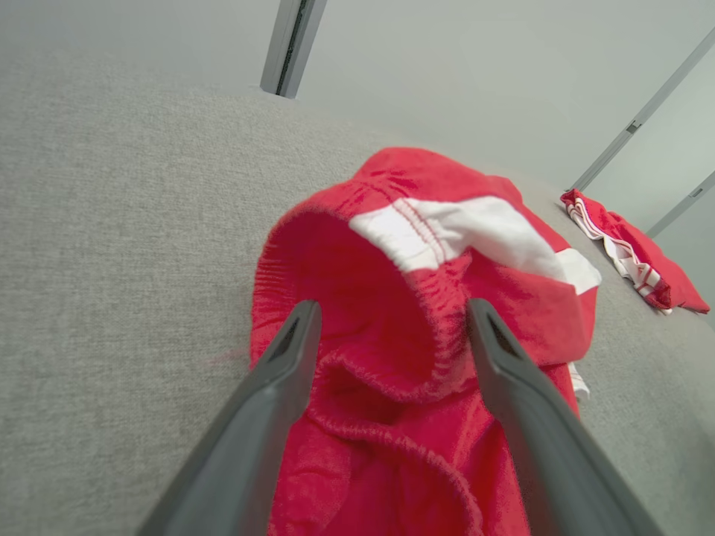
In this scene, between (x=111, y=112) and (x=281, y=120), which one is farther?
(x=281, y=120)

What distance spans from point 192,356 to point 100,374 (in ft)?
0.087

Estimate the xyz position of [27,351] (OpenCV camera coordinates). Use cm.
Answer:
(-9.9, 2.5, 11.9)

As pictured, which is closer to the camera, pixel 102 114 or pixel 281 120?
pixel 102 114

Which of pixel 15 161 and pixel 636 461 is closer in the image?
pixel 15 161

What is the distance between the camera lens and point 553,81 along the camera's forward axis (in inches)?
31.40

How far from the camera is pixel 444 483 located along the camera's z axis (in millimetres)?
107

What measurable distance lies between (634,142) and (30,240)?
138.2cm

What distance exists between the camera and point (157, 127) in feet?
0.728

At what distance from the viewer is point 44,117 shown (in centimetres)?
19.3

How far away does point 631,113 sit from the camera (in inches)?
37.35

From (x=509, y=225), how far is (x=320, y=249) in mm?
67

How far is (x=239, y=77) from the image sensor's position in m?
0.621

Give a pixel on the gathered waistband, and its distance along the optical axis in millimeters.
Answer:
[372, 372], 116 millimeters

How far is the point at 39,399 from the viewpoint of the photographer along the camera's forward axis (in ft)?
0.369

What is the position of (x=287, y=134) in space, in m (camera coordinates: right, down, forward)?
(-0.052, -0.100, 0.281)

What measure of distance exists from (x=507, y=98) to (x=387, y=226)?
0.866 meters

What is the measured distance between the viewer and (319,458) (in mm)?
119
